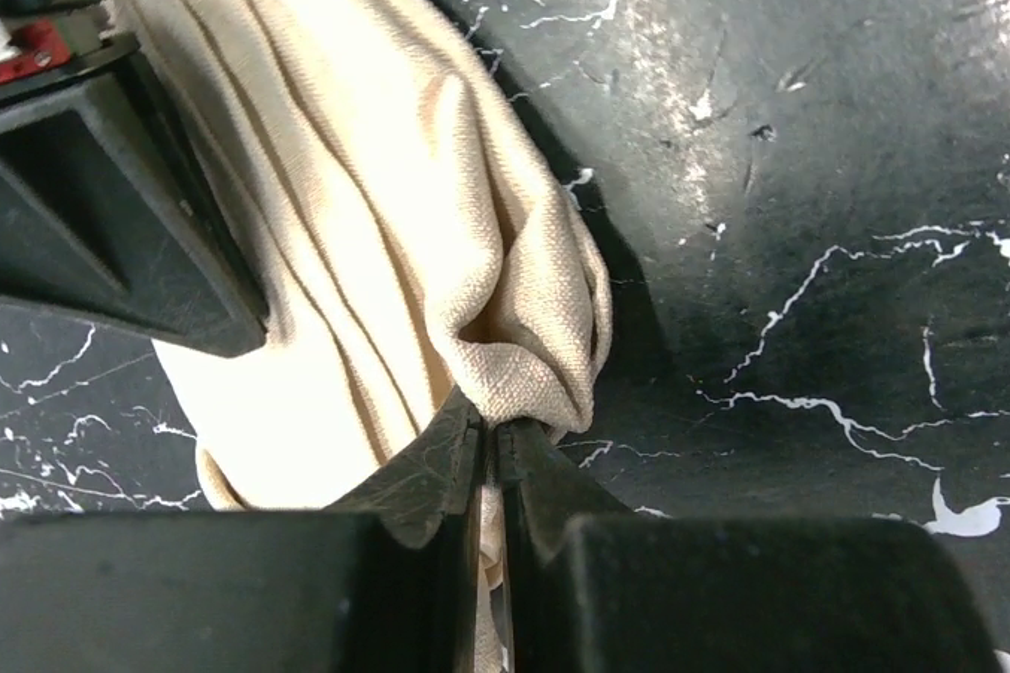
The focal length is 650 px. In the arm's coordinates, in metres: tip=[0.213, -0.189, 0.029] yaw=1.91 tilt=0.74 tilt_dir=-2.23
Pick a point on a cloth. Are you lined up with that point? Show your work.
Cloth: pixel (408, 229)
Spot straight below the gripper: (524, 371)
Error right in the image ≈ -0.027 m
Error up in the image ≈ 0.036 m
Image right, in the arm's axes = (cos(yaw), sin(yaw)) = (cos(1.91), sin(1.91)) = (-0.333, 0.943)
Image up, in the arm's axes = (-sin(yaw), cos(yaw)) = (-0.943, -0.333)
Move = error right × image right + error up × image up = -0.027 × (-0.333, 0.943) + 0.036 × (-0.943, -0.333) = (-0.025, -0.037) m
Target = tip + move = (0.213, -0.189) + (-0.025, -0.037) = (0.188, -0.226) m
Length of the move = √((-0.025)² + (-0.037)²) = 0.045 m
Lined up (within 0.02 m)? 0.045 ≥ 0.02, so no
